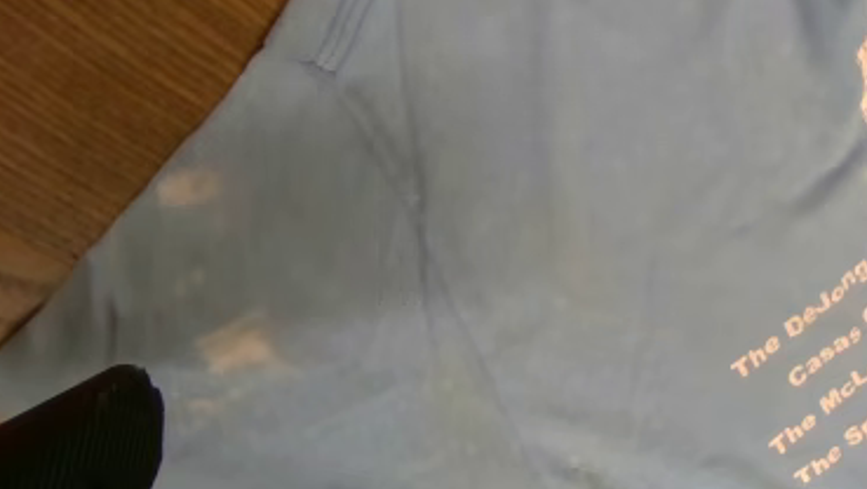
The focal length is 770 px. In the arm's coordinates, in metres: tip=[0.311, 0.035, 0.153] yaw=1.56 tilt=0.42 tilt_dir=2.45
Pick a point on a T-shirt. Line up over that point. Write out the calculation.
T-shirt: pixel (741, 123)
Going straight down, the gripper lands at: (390, 179)
Offset right in the picture ≈ 0.124 m
Offset up in the picture ≈ 0.016 m
Picture right, in the arm's axes = (cos(yaw), sin(yaw)) = (cos(1.56), sin(1.56)) = (0.011, 1.000)
Picture up, in the arm's axes = (-sin(yaw), cos(yaw)) = (-1.000, 0.011)
Move = offset right × picture right + offset up × picture up = 0.124 × (0.011, 1.000) + 0.016 × (-1.000, 0.011) = (-0.015, 0.124) m
New position = tip + move = (0.311, 0.035) + (-0.015, 0.124) = (0.296, 0.159) m
Length of the move = √((-0.015)² + 0.124²) = 0.125 m
Lined up before the move (within 0.02 m)? 0.125 ≥ 0.02, so no
